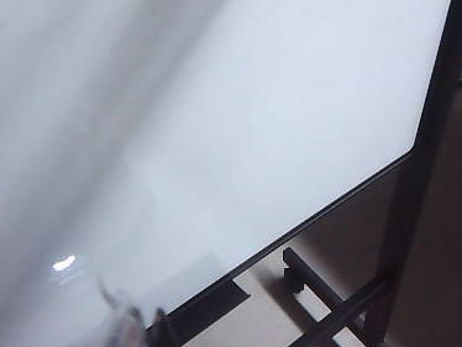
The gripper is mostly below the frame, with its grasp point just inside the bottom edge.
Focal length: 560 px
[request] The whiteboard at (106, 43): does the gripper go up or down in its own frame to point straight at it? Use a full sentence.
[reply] To aim directly at the whiteboard at (106, 43), the end effector must shift, in its own frame, down.
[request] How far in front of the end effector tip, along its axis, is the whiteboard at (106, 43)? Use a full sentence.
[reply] The remaining forward travel before the fingers are even with the whiteboard at (106, 43) is 0.280 m.
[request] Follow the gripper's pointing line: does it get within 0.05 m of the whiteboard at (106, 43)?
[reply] Nope
